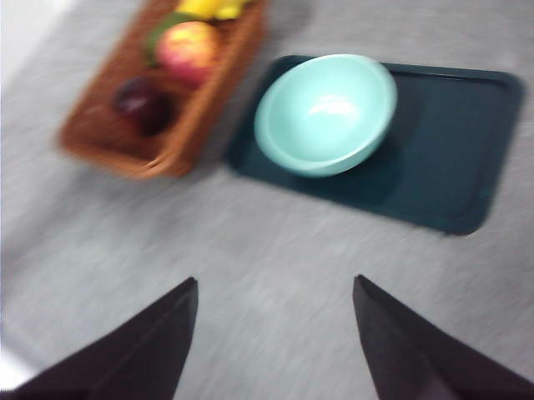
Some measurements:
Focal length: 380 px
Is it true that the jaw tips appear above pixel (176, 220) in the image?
no

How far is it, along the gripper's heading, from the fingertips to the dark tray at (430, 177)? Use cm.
21.3

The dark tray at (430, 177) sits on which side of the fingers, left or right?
right

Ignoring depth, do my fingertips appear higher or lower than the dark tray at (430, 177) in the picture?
lower

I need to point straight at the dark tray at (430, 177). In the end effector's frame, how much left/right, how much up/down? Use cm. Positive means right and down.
[+13.8, +3.0]

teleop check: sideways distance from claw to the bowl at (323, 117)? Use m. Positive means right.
+0.052

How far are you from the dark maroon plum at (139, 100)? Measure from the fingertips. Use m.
0.378

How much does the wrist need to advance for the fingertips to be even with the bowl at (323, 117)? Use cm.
29.5

